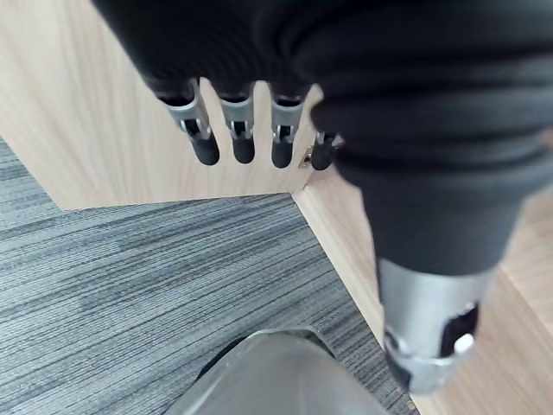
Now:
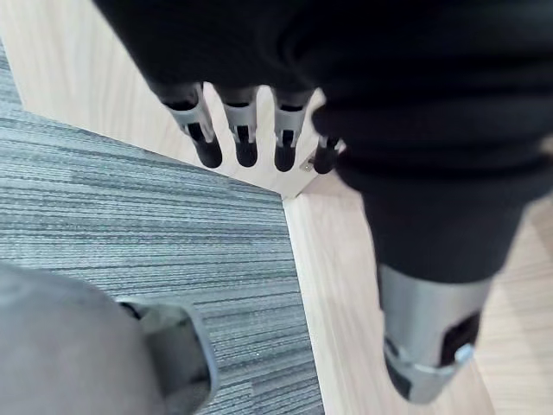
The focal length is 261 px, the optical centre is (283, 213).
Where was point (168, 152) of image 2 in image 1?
[185, 196]
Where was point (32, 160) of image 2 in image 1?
[83, 245]
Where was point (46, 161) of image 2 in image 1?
[93, 241]
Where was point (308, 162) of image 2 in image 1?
[306, 159]
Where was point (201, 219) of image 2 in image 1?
[232, 239]
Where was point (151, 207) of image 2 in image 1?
[189, 246]
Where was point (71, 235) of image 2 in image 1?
[141, 293]
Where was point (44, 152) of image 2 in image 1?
[88, 235]
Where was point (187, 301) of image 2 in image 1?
[248, 310]
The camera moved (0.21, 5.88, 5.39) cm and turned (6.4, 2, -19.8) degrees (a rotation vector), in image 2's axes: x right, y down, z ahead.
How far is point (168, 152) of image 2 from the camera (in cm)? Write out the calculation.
In image 1: (185, 196)
Lens distortion: small
Without the rotation = (185, 196) rotated by (-6.4, -2, 19.8) degrees = (182, 191)
Parallax in y = 191 − 152 = 39 px
Pixels from centre = 191 − 213 = -22 px
Depth = (focal length × move down − pixels from centre × move ahead) ÷ parallax = (261 × 5.88 − (-22) × 5.39) ÷ 39 = (1534.68 − (-118.58)) ÷ 39 = 1653.26 ÷ 39 = 42.4 cm
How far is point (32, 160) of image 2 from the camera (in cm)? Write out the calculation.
In image 1: (83, 245)
Lens distortion: small
Without the rotation = (83, 245) rotated by (-6.4, -2, 19.8) degrees = (63, 202)
Parallax in y = 202 − 160 = 42 px
Pixels from centre = 202 − 213 = -11 px
Depth = (focal length × move down − pixels from centre × move ahead) ÷ parallax = (261 × 5.88 − (-11) × 5.39) ÷ 42 = (1534.68 − (-59.29)) ÷ 42 = 1593.97 ÷ 42 = 38.0 cm
